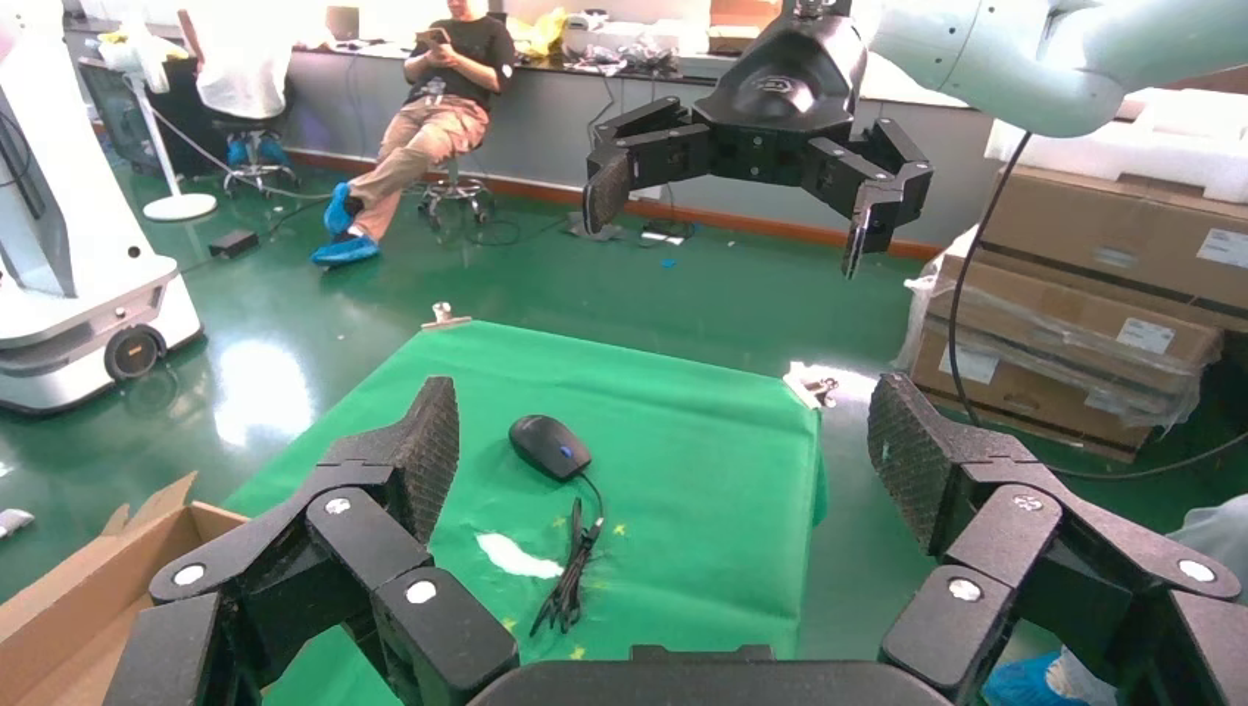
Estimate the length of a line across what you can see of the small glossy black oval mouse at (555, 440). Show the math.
Real size: about 5.9 cm
Endpoints: (532, 464), (568, 428)
Apparent size = sqrt((568 - 532)^2 + (464 - 428)^2) = 51 px
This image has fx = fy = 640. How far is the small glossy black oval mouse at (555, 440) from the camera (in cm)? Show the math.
Depth = focal length * real size / apparent size = 640 * 5.9 / 51 = 74.0 cm
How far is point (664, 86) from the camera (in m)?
2.959
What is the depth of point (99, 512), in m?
1.582
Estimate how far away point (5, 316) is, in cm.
179.8
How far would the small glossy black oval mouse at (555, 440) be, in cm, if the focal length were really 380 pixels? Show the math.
Depth = focal length * real size / apparent size = 380 * 5.9 / 51 = 44.0 cm
